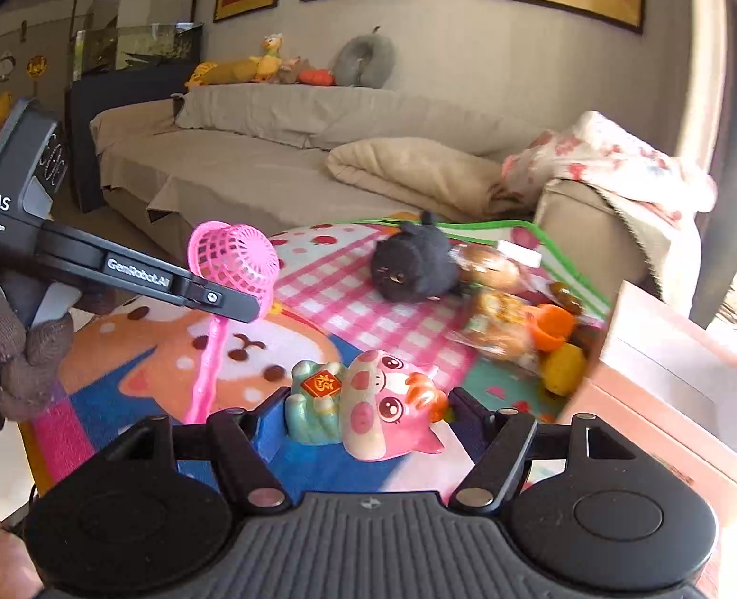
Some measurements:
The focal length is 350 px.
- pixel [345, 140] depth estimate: 129.1 centimetres
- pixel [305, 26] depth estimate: 143.0 centimetres
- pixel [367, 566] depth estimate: 4.0 centimetres
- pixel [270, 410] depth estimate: 10.4 centimetres
